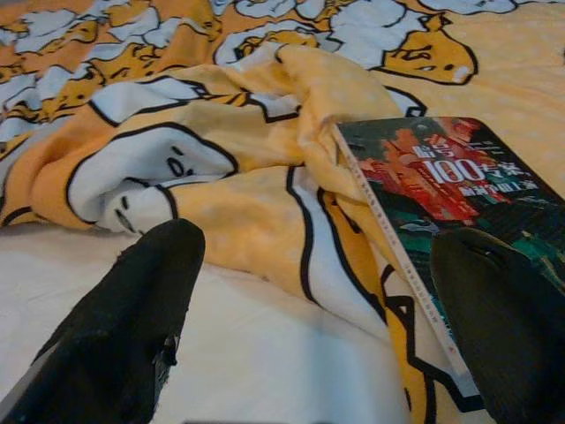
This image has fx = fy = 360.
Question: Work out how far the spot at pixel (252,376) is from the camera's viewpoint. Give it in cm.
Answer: 23.2 cm

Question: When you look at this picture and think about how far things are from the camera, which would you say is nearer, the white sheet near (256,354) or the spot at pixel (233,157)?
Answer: the white sheet near (256,354)

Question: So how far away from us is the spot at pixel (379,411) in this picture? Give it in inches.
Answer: 8.2 in

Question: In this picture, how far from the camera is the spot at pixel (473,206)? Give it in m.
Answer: 0.244 m

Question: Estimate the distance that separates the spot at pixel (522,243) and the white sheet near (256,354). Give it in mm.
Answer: 184 mm

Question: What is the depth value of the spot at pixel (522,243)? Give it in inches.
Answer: 8.8 in

